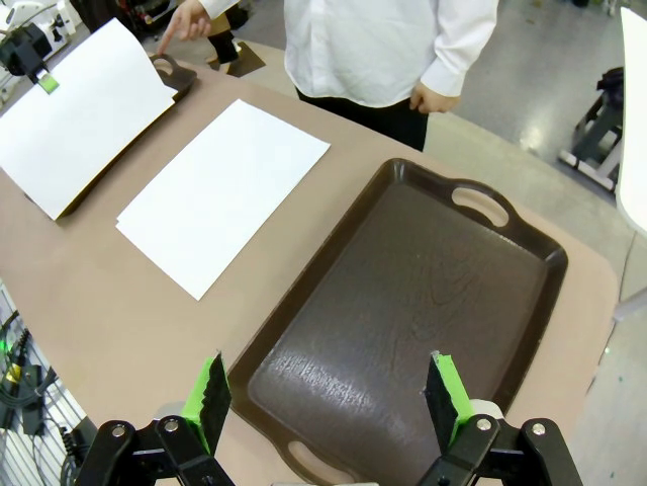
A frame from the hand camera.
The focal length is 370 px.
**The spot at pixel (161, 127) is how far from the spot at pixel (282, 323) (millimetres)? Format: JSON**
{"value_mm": 399}

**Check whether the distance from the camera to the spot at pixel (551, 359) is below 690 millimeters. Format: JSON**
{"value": true}

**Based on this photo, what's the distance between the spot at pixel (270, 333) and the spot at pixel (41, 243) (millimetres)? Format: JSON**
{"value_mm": 463}

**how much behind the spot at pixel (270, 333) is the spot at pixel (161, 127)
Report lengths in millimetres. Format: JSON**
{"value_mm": 142}

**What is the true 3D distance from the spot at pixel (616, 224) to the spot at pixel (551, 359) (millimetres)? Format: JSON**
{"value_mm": 1274}

